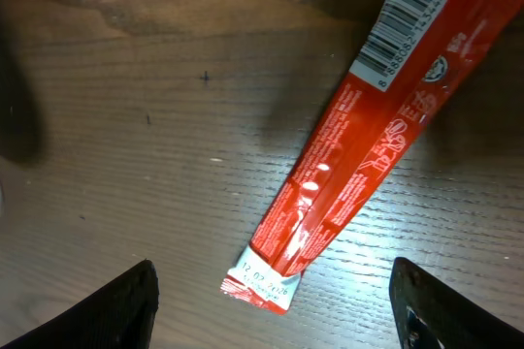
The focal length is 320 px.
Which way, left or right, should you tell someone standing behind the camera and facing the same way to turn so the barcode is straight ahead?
right
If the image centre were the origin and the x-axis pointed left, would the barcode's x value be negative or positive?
negative
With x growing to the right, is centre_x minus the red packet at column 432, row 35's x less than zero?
yes
